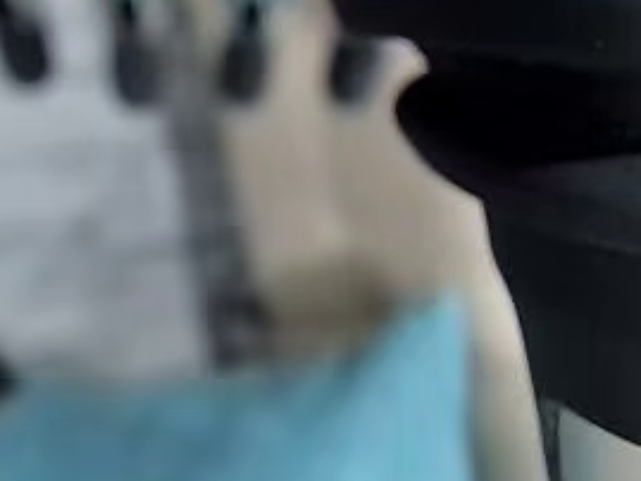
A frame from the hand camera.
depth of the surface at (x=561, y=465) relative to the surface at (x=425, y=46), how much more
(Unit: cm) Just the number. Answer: 4.3
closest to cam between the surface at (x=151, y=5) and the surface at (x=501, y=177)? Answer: surface at (x=501, y=177)
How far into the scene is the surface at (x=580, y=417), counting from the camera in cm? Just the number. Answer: 11.8
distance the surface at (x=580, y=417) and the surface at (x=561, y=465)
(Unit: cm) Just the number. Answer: 1.2
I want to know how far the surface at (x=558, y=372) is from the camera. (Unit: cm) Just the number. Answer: 11.6
